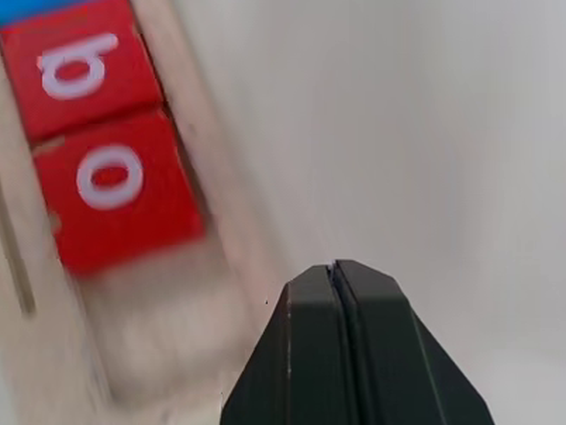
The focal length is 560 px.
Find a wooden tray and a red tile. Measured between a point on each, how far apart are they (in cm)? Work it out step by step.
Wooden tray: pixel (126, 356), depth ≈ 12.2 cm
Red tile: pixel (79, 68), depth ≈ 13.0 cm
Offset across the image ≈ 6.7 cm
Depth offset = 13.0 - 12.2 = 0.8 cm
Straight-line distance = sqrt(offset across the image^2 + depth offset^2) = sqrt(6.7^2 + 0.8^2) = 6.7 cm
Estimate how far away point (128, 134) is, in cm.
12.6
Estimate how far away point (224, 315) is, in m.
0.125
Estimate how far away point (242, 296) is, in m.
0.125
